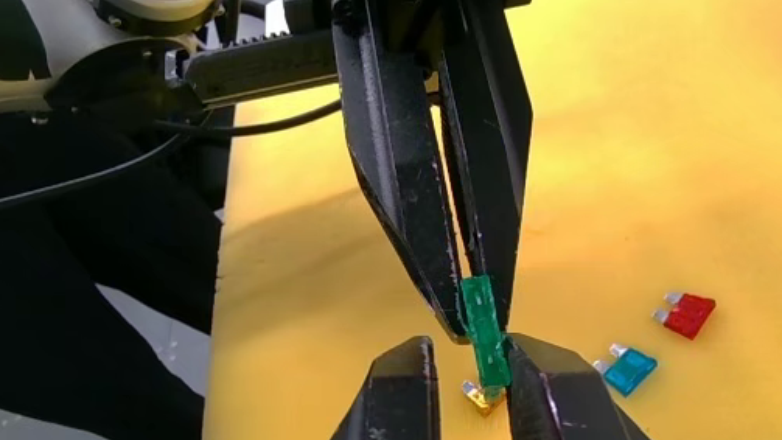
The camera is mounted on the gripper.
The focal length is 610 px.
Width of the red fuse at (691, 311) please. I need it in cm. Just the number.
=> 1.9
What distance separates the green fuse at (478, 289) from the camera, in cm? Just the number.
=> 9.5
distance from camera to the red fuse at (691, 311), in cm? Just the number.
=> 23.3
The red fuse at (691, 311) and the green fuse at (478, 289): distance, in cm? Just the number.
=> 16.9
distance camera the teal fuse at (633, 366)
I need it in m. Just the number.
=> 0.231
